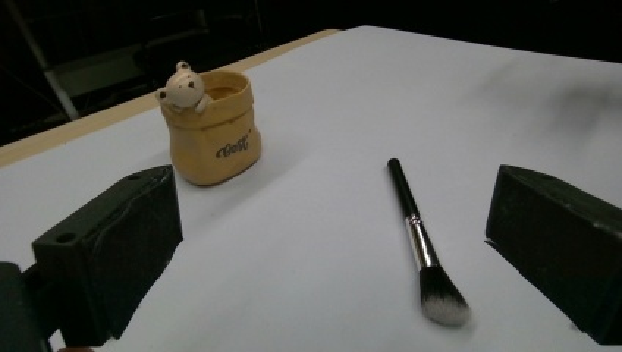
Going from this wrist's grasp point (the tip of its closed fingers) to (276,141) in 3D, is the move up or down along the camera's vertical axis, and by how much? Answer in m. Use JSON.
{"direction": "up", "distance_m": 0.039}

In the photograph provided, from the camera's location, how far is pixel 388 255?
0.719ft

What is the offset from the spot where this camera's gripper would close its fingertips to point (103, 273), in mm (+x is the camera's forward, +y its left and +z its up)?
(-51, 50, -17)

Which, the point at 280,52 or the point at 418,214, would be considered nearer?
the point at 418,214

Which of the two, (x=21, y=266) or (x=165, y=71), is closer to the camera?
(x=21, y=266)

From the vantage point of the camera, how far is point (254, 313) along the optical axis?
0.19 metres

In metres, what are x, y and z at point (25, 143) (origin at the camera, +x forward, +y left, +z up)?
(0.371, 0.335, 0.039)

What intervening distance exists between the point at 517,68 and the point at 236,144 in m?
0.44

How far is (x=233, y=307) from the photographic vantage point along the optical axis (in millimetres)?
193

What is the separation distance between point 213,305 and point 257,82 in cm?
33.9

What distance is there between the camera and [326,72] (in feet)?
1.58

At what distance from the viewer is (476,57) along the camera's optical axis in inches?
20.00

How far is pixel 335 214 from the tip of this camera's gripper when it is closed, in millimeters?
143

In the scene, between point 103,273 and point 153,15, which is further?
point 153,15

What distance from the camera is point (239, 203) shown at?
10.41 inches

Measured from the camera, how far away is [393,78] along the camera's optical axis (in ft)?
1.49

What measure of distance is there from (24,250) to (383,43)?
0.57 m

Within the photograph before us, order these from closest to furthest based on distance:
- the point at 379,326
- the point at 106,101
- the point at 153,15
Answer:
the point at 379,326, the point at 153,15, the point at 106,101

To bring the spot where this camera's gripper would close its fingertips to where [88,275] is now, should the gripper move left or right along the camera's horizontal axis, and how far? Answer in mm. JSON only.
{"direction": "left", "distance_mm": 51}

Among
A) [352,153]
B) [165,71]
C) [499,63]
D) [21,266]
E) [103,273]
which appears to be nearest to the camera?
[103,273]

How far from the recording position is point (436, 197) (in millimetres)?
263

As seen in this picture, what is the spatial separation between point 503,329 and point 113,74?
1.75 m

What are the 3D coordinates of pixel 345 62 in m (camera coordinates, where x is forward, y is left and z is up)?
(0.512, -0.055, 0.184)

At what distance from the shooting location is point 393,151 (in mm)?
315

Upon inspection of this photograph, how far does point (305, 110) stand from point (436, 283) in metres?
0.26

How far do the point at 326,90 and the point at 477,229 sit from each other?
272 mm

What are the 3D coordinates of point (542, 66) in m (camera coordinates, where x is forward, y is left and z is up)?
(0.473, -0.346, 0.164)
